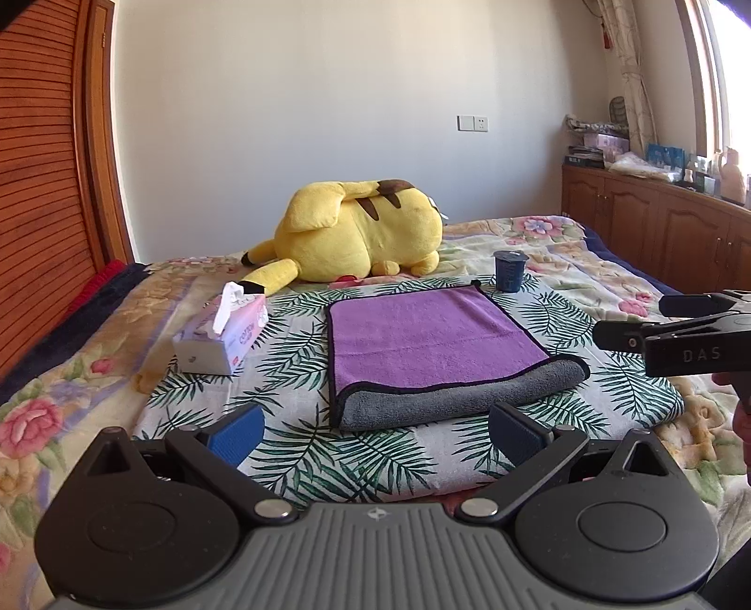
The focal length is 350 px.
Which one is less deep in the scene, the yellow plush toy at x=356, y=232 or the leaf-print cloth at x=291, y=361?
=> the leaf-print cloth
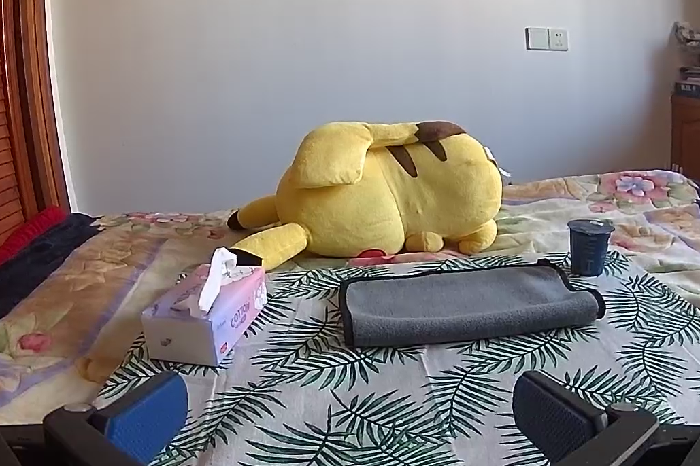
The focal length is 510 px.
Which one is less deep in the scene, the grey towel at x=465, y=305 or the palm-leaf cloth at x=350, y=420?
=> the palm-leaf cloth
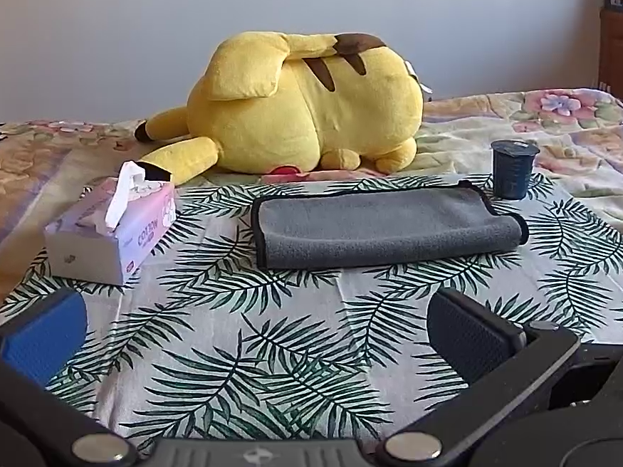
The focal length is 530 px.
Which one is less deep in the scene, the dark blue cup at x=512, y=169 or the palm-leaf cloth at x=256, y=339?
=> the palm-leaf cloth
